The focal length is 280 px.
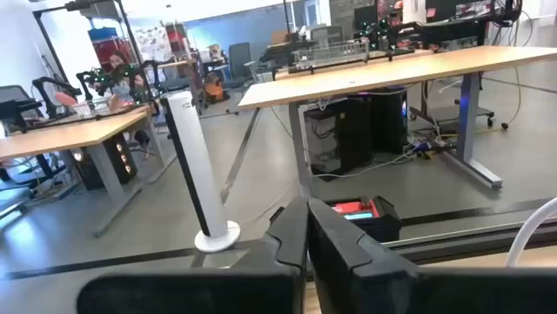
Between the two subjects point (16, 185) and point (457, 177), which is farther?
point (16, 185)

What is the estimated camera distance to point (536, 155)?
6.579 feet

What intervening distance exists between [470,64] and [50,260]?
3002 mm

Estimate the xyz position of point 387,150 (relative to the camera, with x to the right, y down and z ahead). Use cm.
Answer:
(94.9, -7.9, 250.4)

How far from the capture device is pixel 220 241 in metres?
1.762

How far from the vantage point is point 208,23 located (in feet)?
15.737

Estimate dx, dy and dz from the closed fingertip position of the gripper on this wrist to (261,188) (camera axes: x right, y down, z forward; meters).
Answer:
(-0.171, 0.223, 2.219)

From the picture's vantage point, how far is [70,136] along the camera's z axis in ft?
6.776

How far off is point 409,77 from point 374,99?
0.815 m

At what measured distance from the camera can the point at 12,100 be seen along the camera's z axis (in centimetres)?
275.2

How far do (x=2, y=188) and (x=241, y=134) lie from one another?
2786 mm

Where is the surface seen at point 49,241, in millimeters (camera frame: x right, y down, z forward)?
(-1837, 647, 2207)

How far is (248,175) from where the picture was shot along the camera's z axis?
2605mm

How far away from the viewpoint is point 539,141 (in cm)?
216.7

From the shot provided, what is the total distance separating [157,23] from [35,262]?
4.354 m

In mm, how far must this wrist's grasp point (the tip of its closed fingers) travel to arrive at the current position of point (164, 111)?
1478

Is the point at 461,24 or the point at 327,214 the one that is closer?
the point at 327,214

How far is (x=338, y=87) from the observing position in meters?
1.518

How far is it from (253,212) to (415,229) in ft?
3.476

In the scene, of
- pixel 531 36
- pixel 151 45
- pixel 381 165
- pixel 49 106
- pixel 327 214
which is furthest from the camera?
pixel 151 45

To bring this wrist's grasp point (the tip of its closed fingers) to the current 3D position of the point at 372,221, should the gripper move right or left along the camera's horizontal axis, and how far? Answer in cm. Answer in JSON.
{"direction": "right", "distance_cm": 34.5}

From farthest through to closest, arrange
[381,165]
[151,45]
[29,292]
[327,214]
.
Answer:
[151,45] > [381,165] > [29,292] > [327,214]

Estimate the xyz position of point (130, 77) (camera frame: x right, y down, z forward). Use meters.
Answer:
(-1.546, -0.840, 2.865)

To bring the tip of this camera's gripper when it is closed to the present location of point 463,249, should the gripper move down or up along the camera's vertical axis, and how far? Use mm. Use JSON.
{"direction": "down", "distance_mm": 77}

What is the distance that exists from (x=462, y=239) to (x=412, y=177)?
75.66 inches

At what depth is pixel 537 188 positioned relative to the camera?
1.689 meters

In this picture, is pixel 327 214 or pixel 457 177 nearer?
pixel 327 214
